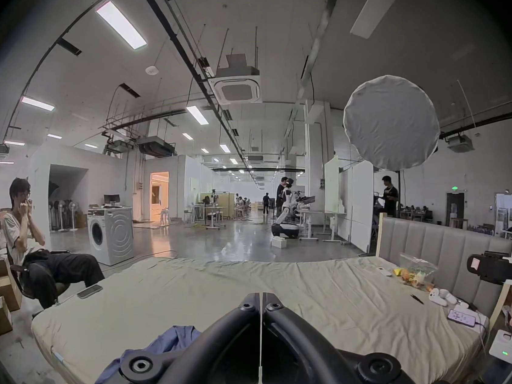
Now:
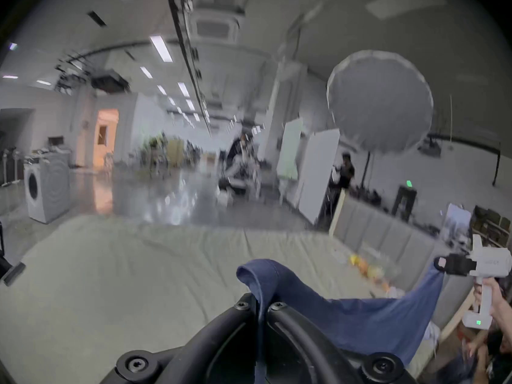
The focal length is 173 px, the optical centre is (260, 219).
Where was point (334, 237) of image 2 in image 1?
[380, 256]
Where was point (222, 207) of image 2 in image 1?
[276, 250]
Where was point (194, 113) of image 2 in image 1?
[239, 168]
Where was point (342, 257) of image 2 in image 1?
[386, 271]
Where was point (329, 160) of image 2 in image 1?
[369, 187]
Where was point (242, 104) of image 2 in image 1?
[281, 153]
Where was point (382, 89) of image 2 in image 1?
[386, 109]
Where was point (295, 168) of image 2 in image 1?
[341, 202]
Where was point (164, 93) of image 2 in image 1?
[208, 153]
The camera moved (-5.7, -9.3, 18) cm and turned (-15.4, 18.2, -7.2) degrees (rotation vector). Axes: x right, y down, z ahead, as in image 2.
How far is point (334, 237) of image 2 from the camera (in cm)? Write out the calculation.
Match in image 1: (380, 256)
Lens distortion: too large to triangulate
Estimated depth ~ 135.9 cm
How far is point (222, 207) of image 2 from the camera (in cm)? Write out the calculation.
Match in image 1: (276, 250)
Lens distortion: small
Without the rotation = (276, 250) rotated by (15.4, -18.2, 7.2) degrees = (219, 201)
Disparity in y = 201 - 207 = -6 px, too small to triangulate
Estimated depth ~ 311.5 cm
